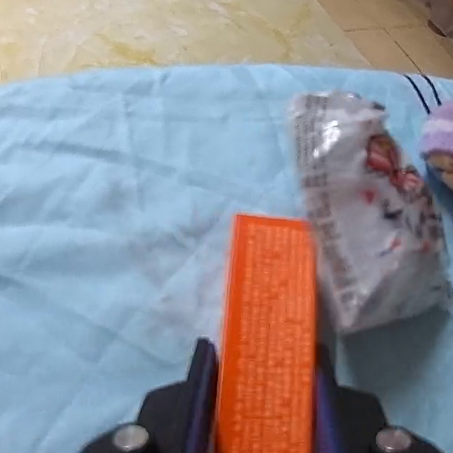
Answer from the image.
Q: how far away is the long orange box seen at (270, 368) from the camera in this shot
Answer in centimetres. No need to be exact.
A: Approx. 10 cm
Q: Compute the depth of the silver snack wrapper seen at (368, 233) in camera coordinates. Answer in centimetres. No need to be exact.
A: Approx. 12 cm
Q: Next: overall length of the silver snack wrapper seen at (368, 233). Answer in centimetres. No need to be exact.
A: Approx. 7 cm
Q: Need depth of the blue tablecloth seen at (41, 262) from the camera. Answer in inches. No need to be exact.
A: Approx. 5 in
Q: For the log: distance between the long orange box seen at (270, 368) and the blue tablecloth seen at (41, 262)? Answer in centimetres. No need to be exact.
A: Approx. 8 cm
